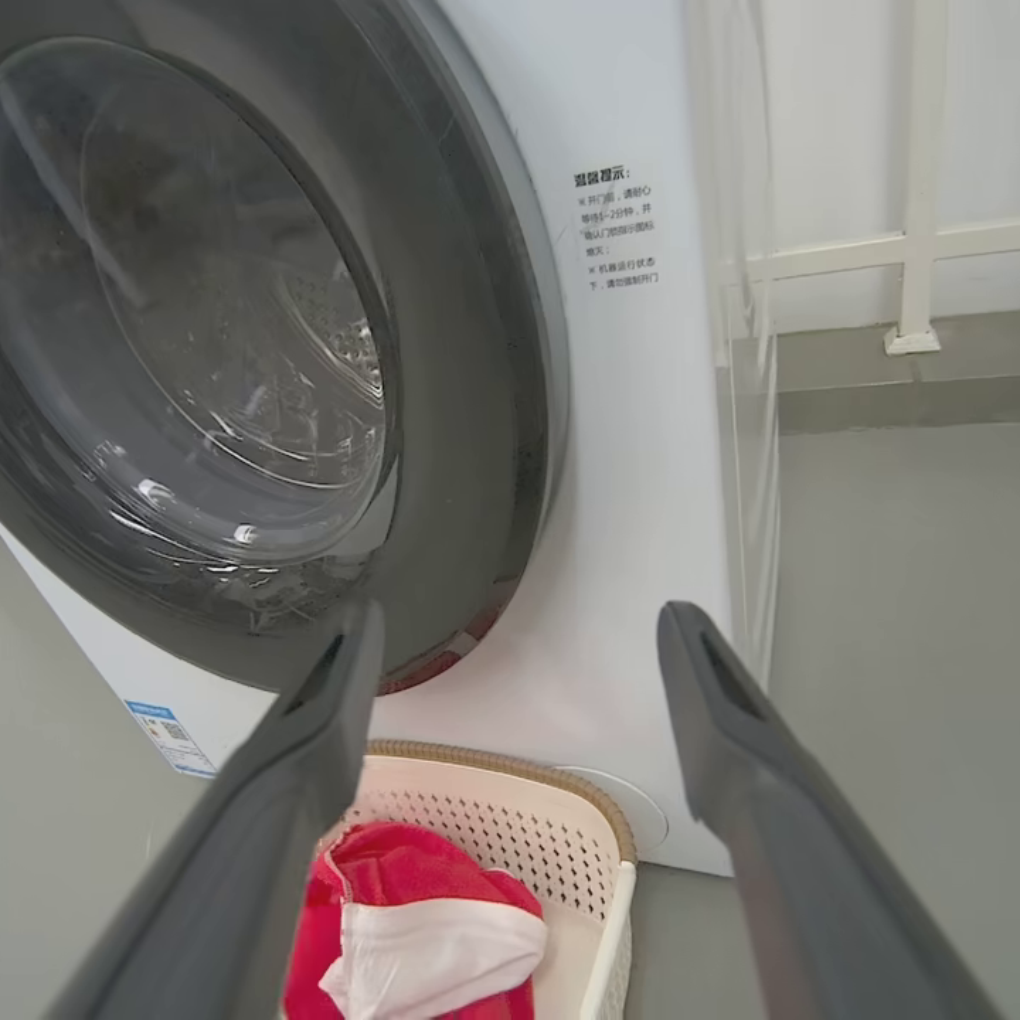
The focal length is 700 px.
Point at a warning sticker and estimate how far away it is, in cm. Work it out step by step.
Location: (615, 200)
Endpoints: (613, 165), (624, 287)
Apparent size = sqrt((624 - 613)**2 + (287 - 165)**2) = 122 px
Physical size ~ 4.8 cm
Depth = focal length * physical size / apparent size = 700 * 4.8 / 122 = 27.5 cm
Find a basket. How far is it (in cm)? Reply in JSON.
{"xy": [520, 812], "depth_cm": 49.9}
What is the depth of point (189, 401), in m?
0.492
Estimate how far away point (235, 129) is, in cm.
32.9
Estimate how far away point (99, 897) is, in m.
0.646
